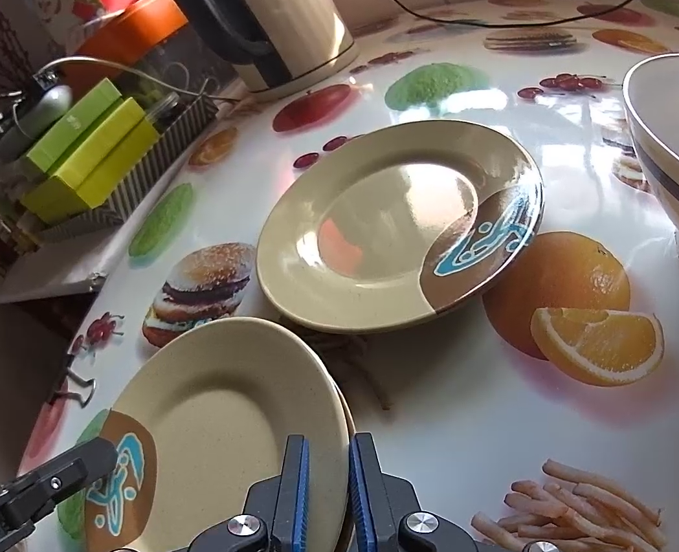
From the camera's viewpoint, the closer of point x=340, y=347 and the kettle at pixel x=270, y=7 is point x=340, y=347.
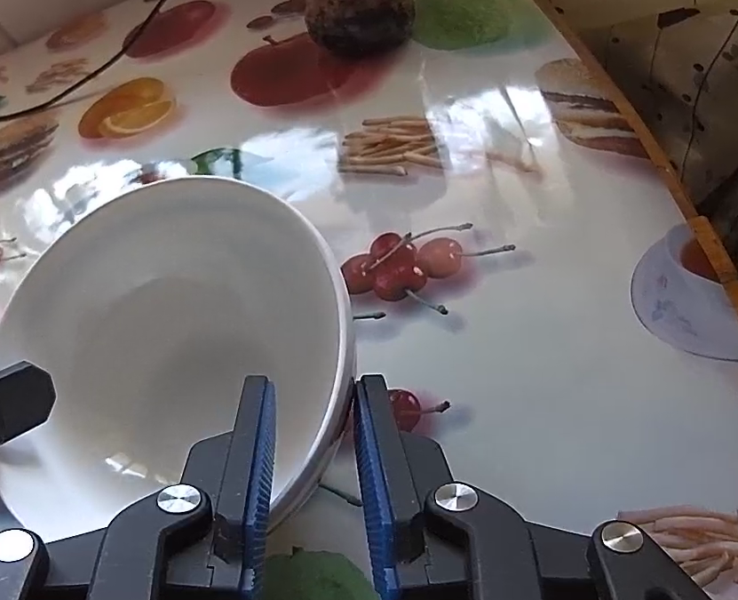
From the camera's viewpoint, the closer of point x=649, y=12 and the white bowl at pixel x=165, y=304 is the white bowl at pixel x=165, y=304.
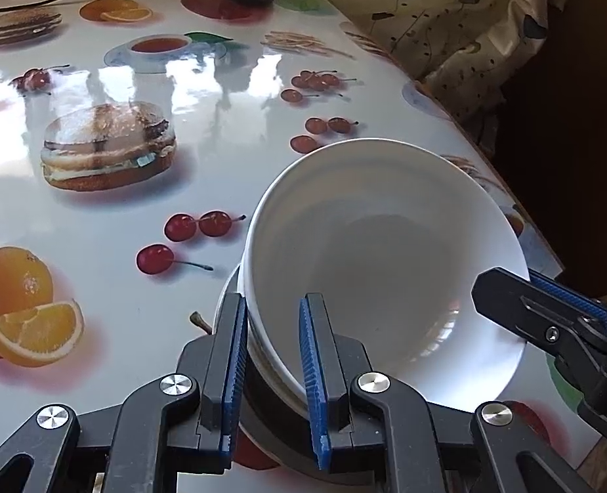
From the camera's viewpoint, the closer of point x=110, y=91 and point x=447, y=216 is point x=447, y=216.
